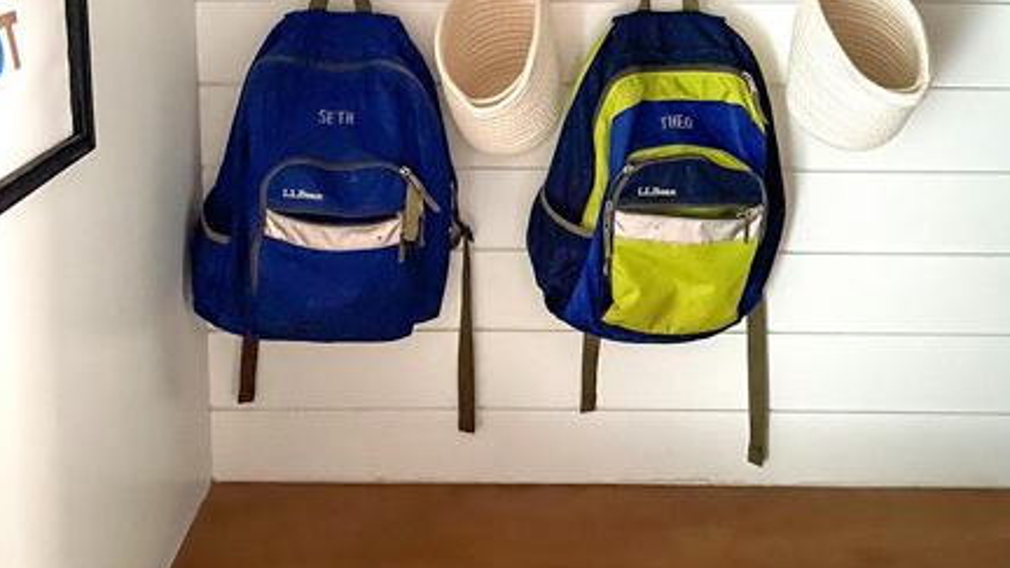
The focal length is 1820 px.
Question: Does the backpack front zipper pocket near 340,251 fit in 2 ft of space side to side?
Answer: yes

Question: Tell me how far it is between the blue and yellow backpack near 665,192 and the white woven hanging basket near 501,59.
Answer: 0.9 ft

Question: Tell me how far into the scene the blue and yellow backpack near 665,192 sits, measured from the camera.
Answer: 7.3 ft

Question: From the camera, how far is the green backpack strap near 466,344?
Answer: 7.8 ft

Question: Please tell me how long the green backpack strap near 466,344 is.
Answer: 0.9 ft

